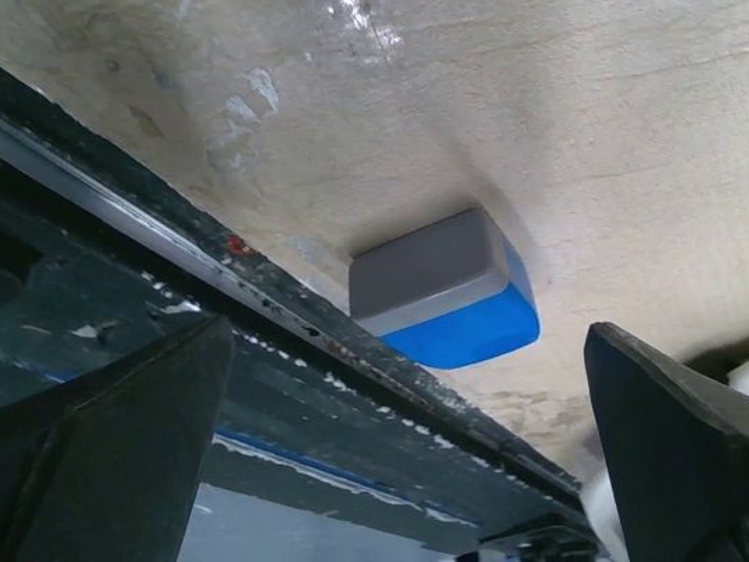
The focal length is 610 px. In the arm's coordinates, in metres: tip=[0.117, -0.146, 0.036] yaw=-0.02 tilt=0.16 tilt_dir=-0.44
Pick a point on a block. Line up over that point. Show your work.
Block: pixel (441, 289)
Where the gripper would land: (396, 236)
Error right in the image ≈ 0.010 m
Error up in the image ≈ -0.002 m
Image right, in the arm's axes = (cos(yaw), sin(yaw)) = (cos(-0.02), sin(-0.02)) = (1.000, -0.020)
Image up, in the arm's axes = (-sin(yaw), cos(yaw)) = (0.020, 1.000)
Move = error right * image right + error up * image up = 0.010 * (1.000, -0.020) + (-0.002) * (0.020, 1.000) = (0.010, -0.002) m
Target = tip + move = (0.117, -0.146) + (0.010, -0.002) = (0.127, -0.148) m
Length of the move = sqrt(0.010^2 + (-0.002)^2) = 0.010 m
Lined up before moving (within 0.02 m)? 0.010 < 0.02, so yes
